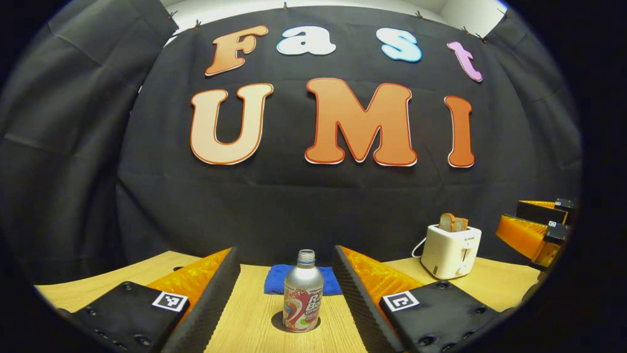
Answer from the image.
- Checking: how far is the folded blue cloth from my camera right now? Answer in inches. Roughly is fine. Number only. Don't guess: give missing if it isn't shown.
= 16
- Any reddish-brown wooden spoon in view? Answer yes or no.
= no
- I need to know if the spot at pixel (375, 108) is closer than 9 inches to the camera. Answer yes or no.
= no
